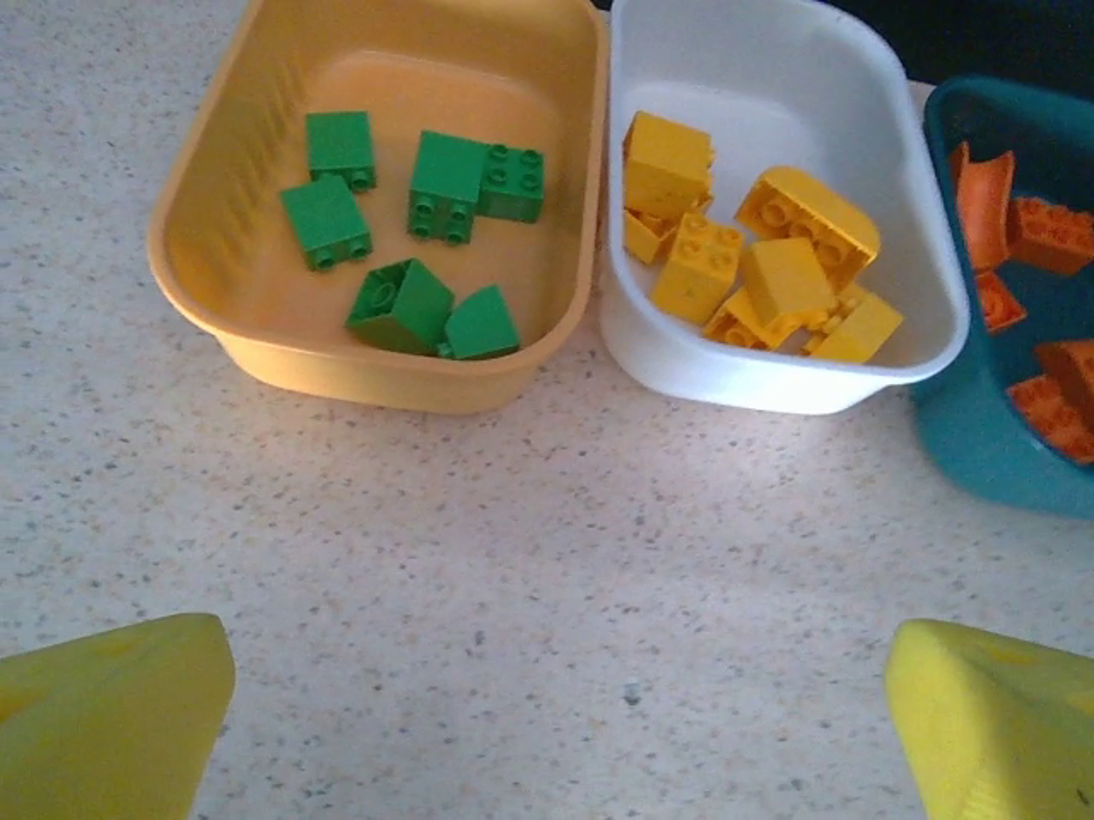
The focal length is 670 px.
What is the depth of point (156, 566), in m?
0.251
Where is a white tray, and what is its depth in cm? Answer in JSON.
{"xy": [768, 366], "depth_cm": 26.3}
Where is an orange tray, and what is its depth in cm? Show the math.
Pixel: (205, 188)
Edges: (169, 180), (596, 213)
Size in pixels = sqrt((596 - 169)^2 + (213 - 180)^2) = 428 px
Actual size ≈ 16.5 cm
Depth = focal length * actual size / size in pixels = 670 * 16.5 / 428 = 25.8 cm
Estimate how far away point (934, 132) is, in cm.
33.9
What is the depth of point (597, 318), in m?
0.333
